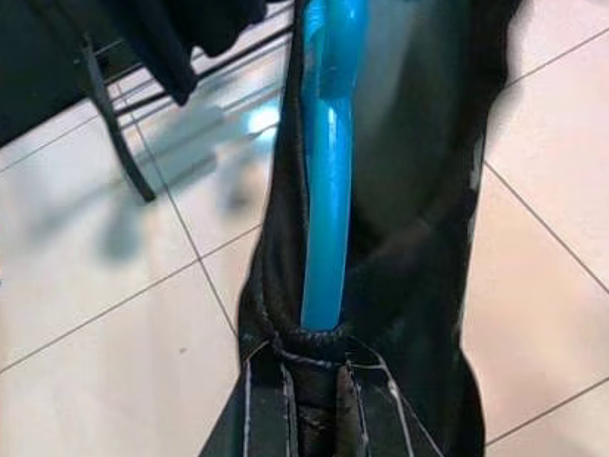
Find the distance between point (325,350) and point (207,215). Give it in centimeters. Answer in a sentence. It comes to 110.2 cm.
in the picture how much farther away point (126,168) is than point (347,372)
Give it in centimeters. Tell me briefly. 109.4 cm farther.
Distance from camera: which is greater, point (325,350) or point (232,21)? Tell me briefly. Point (232,21), I'd say.
What's the camera depth reading for point (56,350) in centimeters? Answer in a sentence. The camera is 108.4 cm from point (56,350).
How far away from the viewer does point (207,215) sit in centimeters? Tell me briefly. Close to 117.4 cm.
Please give distance of point (142,310) from point (232,21). Give it in centimeters. Answer in a sentence. I'd say 55.2 cm.
the depth at point (142,310) in centimeters? Tell me briefly. Depth: 109.4 cm.
